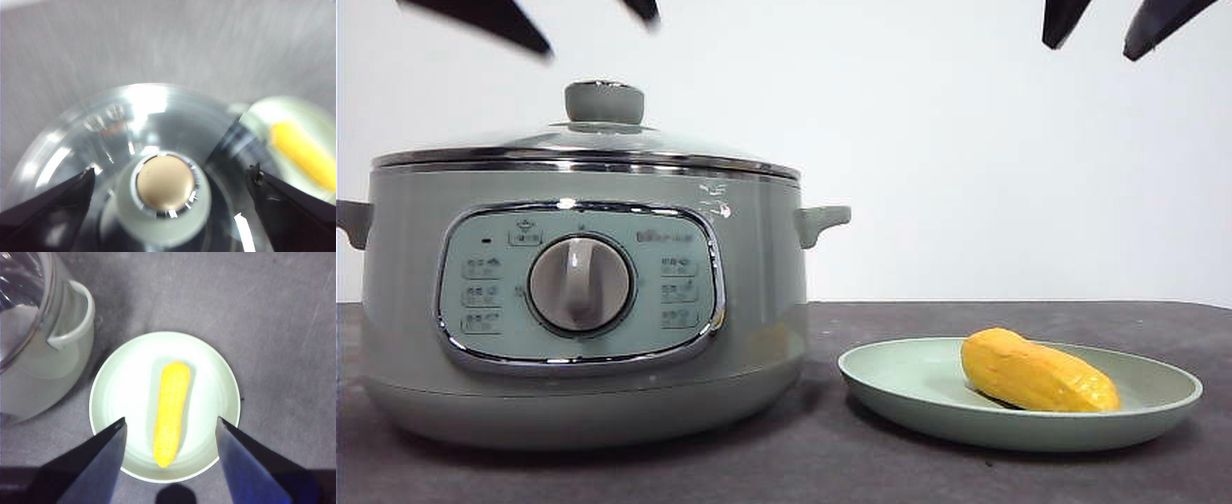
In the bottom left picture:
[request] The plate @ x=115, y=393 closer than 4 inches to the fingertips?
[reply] no
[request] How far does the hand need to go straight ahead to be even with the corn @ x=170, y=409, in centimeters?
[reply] Roughly 14.8 centimeters ahead of the tips.
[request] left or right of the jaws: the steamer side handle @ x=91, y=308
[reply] Looks like left.
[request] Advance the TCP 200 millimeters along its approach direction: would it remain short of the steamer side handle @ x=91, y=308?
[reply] no
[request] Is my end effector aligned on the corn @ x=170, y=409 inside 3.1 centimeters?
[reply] no
